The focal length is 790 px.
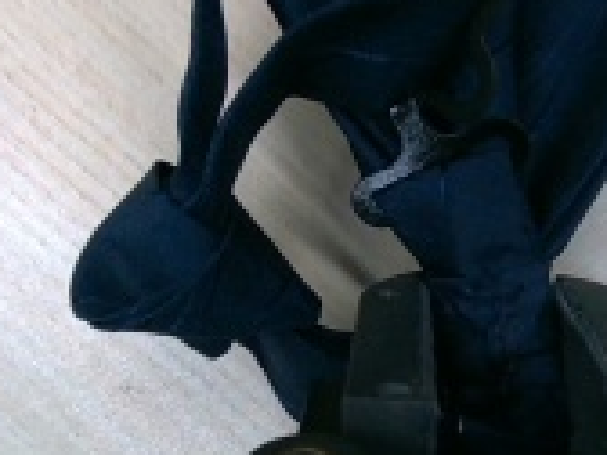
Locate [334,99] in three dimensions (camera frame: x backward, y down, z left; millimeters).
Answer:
(-94, -15, -4)

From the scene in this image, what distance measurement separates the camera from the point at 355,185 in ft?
0.312

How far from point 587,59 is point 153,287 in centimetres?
5.8

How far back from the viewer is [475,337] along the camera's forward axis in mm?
90

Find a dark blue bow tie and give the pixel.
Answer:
(453, 59)

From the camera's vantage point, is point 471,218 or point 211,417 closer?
point 471,218

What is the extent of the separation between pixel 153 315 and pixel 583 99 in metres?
0.057

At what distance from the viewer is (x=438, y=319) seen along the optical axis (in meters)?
0.092

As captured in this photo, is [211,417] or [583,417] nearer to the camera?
[583,417]

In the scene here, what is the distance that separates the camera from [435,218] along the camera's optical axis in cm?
9.0

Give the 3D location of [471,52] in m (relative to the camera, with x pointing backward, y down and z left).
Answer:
(-0.090, -0.020, -0.020)

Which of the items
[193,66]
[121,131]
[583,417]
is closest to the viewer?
[583,417]

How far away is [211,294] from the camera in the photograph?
94mm

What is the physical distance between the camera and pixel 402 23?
9.1 centimetres

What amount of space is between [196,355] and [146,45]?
4.7 centimetres

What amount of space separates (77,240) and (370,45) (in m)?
0.056

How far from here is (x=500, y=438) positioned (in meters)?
0.088

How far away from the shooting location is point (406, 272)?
9.8 centimetres
